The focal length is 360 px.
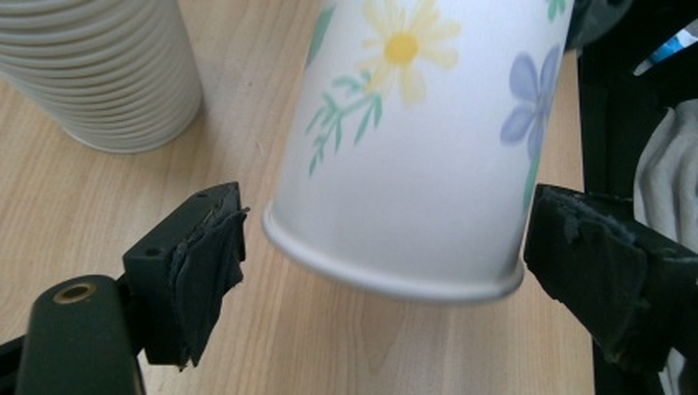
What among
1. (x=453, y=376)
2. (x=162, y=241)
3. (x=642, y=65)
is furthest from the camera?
(x=642, y=65)

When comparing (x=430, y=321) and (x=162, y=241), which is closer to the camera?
(x=162, y=241)

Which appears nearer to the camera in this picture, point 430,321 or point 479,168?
point 479,168

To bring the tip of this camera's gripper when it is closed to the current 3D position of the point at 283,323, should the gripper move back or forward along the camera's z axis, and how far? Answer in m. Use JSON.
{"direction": "forward", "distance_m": 0.060}

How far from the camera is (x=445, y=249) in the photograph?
0.073 m

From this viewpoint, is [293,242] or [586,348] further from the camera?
[586,348]

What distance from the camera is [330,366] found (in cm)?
17.1

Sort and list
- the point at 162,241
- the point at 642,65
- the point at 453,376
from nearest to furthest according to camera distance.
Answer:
the point at 162,241, the point at 453,376, the point at 642,65

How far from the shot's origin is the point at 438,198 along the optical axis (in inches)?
2.81

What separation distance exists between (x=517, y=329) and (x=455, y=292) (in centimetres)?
15.0

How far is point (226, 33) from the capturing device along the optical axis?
0.693 feet

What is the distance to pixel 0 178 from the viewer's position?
0.543 feet

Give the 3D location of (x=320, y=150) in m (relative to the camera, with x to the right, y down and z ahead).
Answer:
(-0.006, -0.010, 0.077)

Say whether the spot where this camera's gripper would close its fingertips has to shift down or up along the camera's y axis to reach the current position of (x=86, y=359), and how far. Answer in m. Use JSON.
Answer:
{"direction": "down", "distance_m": 0.020}

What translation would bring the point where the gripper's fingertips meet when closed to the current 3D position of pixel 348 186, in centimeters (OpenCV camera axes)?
(-1.0, -0.4, -3.7)

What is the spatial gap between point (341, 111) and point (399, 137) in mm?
13

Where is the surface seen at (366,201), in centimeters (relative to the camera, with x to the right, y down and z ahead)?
(0.4, 0.1, 7.3)

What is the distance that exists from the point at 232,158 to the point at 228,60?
62 millimetres

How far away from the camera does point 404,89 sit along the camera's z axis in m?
0.071

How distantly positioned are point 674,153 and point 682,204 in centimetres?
4.2

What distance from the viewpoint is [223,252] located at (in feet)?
0.271

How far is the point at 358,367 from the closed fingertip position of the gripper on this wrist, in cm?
10.1

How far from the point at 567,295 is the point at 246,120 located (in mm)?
171

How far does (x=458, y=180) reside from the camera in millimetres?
71

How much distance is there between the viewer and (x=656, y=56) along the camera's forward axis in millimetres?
337

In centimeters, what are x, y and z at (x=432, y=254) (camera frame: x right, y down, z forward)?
(1.7, 1.1, 7.3)

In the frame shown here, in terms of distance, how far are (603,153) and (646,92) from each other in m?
0.083
